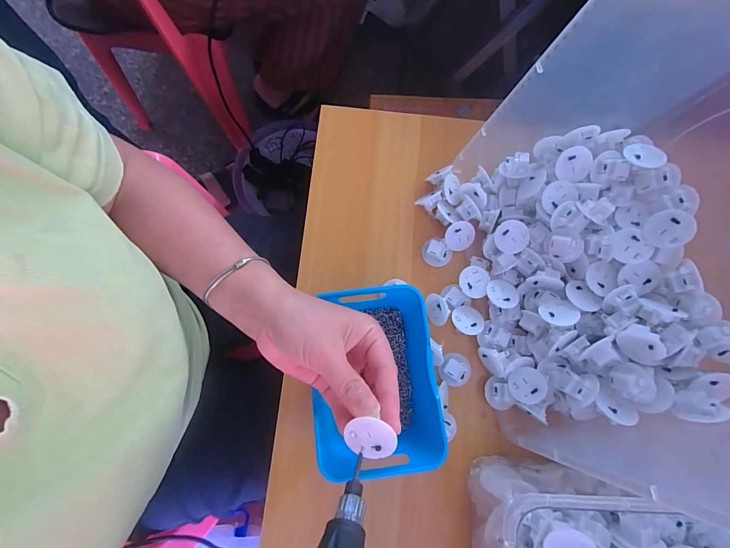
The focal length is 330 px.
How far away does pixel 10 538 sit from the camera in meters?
0.160

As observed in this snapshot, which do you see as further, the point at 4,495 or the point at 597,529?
the point at 597,529

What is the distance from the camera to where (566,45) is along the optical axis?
248 millimetres

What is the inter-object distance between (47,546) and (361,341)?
0.195 metres

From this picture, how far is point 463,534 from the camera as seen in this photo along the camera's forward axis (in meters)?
0.361

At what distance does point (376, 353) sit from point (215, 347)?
1.204 ft

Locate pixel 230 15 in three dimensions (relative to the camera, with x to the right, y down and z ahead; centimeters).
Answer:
(-25.2, -48.4, 62.6)

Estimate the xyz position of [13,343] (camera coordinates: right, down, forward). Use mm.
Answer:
(-187, 37, 178)

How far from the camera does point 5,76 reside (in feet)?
0.609

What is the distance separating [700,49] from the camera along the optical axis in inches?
9.89

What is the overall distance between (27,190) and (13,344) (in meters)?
0.084

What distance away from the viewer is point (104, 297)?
0.200m

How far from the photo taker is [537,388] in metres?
0.314

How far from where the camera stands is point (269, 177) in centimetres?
87.1

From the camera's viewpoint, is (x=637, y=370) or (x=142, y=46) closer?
(x=637, y=370)

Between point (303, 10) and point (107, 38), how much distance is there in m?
0.452

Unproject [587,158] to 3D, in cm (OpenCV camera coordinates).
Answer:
(21.1, -11.0, 31.8)

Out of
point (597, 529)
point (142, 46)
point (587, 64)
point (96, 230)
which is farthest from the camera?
point (142, 46)

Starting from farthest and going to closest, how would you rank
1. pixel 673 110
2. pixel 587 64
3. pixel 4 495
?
pixel 673 110 > pixel 587 64 > pixel 4 495

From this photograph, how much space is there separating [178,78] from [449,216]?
3.986 feet

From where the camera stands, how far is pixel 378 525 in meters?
0.306

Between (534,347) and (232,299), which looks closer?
(232,299)

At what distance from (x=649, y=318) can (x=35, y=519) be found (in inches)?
17.25
